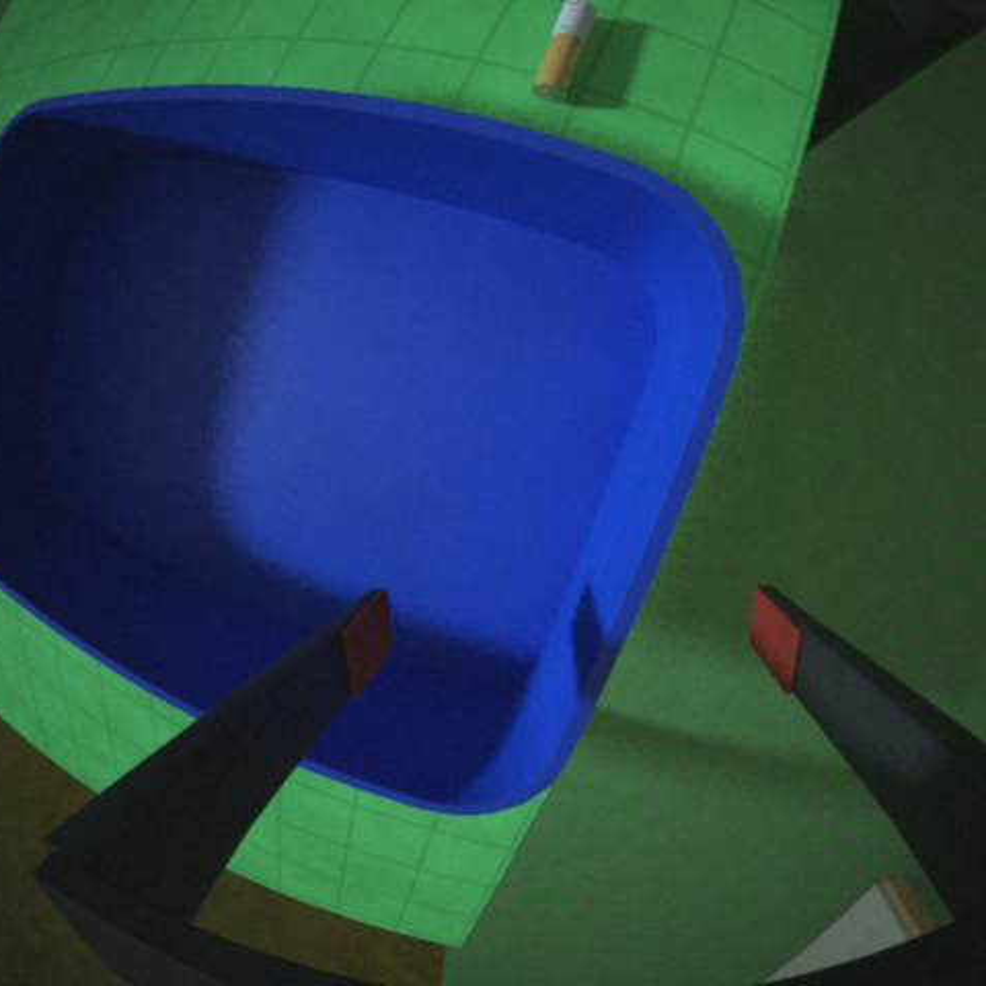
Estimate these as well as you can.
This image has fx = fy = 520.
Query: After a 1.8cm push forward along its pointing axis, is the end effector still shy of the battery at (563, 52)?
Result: yep
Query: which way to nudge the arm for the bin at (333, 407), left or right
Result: left
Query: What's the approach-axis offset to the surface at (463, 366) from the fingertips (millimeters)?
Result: 56mm
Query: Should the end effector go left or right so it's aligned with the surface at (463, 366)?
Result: left
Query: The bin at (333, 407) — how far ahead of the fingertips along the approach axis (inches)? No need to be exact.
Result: 2in
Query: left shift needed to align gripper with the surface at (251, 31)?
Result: yep
